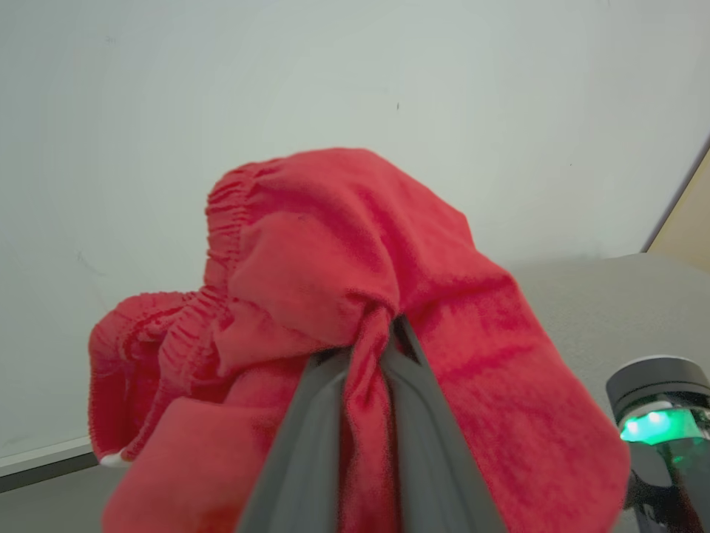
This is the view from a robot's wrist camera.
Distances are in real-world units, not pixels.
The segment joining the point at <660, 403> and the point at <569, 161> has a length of 847 mm.
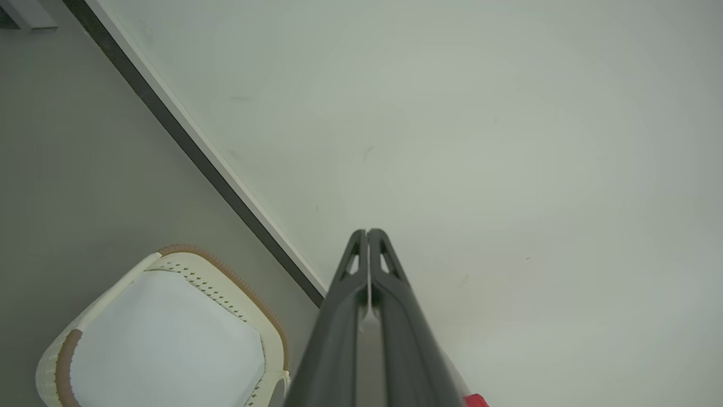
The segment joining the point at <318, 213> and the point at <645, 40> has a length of 665 mm.
